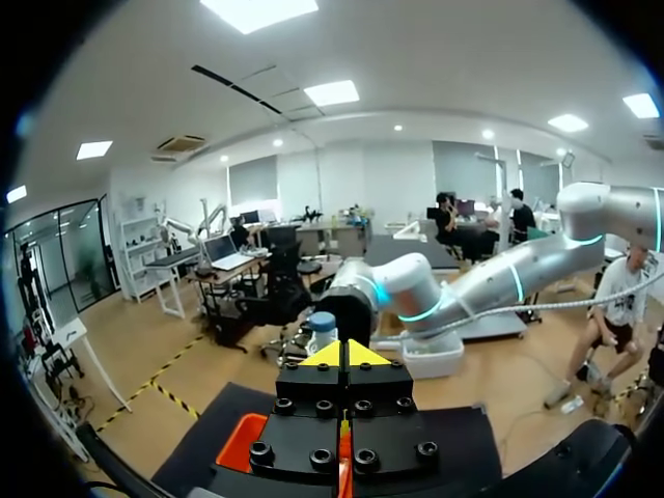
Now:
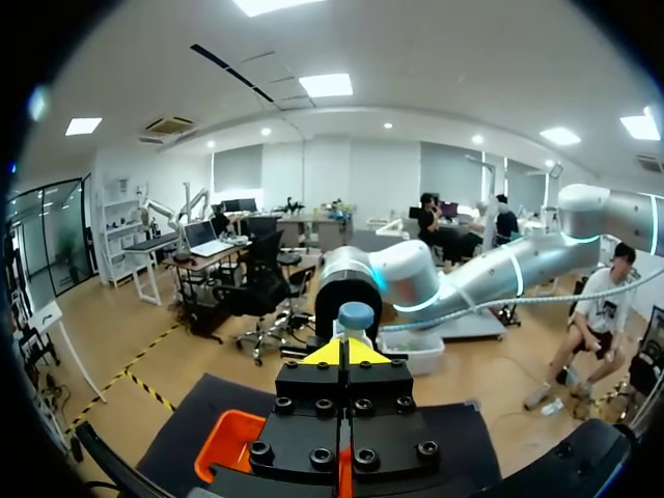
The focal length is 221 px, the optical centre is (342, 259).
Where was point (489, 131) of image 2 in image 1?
[497, 124]
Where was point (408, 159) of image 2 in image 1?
[421, 159]
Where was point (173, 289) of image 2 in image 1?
[197, 302]
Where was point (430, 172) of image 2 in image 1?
[444, 171]
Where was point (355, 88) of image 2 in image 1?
[360, 94]
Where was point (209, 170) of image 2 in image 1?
[225, 184]
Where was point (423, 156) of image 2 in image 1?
[436, 154]
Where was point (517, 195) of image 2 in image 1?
[532, 187]
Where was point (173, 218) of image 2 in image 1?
[193, 233]
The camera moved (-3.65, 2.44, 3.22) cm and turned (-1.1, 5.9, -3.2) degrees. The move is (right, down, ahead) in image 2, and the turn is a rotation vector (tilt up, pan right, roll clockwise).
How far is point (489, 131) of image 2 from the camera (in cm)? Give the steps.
In image 1: (497, 124)
Lens distortion: too large to triangulate
Depth by eye ≈ 262.9 cm
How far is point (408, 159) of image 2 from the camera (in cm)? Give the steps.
In image 1: (421, 159)
Lens distortion: too large to triangulate
Depth by eye ≈ 441.7 cm
